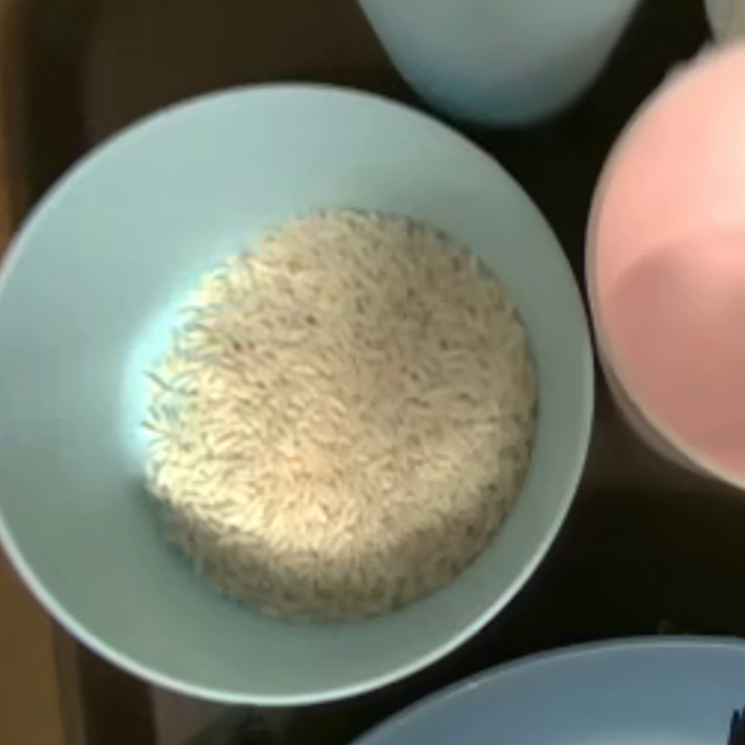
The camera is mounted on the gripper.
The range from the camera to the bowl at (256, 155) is 207 mm.
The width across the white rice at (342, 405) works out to 92 mm.
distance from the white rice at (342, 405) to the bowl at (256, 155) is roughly 57 mm
